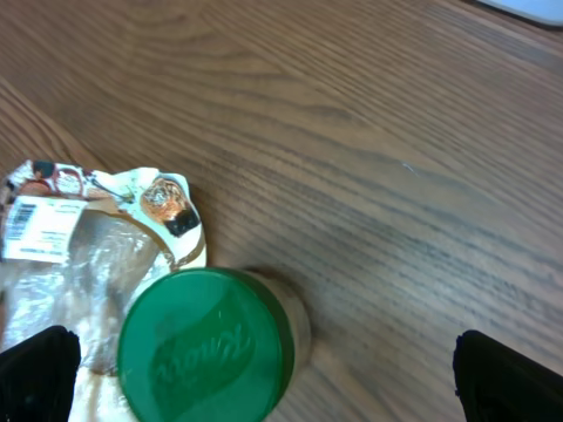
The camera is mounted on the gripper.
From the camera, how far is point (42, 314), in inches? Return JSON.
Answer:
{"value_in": 8.3}
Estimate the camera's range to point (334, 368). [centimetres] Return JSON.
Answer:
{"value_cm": 20.9}
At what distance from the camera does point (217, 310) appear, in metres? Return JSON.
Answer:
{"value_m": 0.142}
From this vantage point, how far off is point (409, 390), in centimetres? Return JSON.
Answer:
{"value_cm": 20.0}
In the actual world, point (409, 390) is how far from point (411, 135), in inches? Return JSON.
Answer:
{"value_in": 5.6}
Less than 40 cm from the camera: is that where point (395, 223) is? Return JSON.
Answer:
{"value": true}
